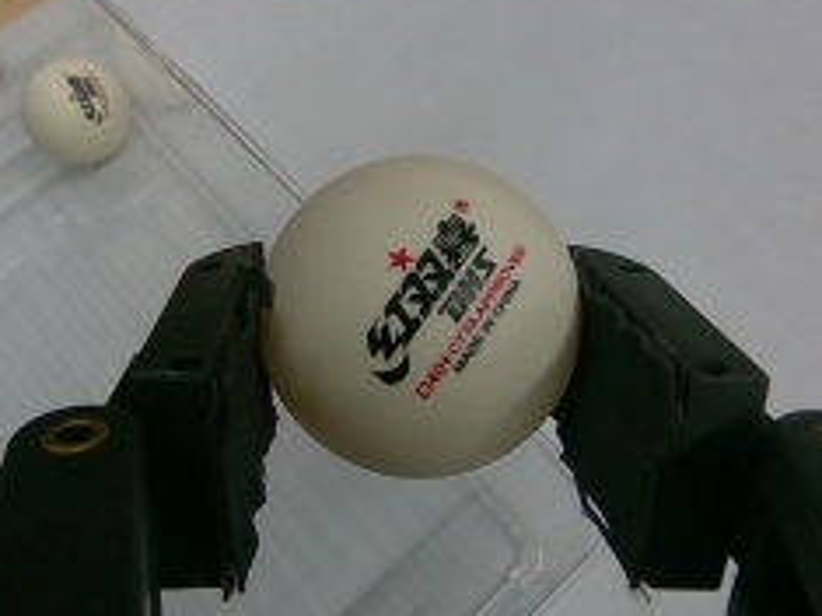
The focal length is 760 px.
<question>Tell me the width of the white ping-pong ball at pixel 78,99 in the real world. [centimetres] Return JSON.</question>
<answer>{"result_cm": 3.8}</answer>
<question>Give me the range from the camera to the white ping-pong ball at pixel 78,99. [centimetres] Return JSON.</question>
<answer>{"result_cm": 27.4}</answer>
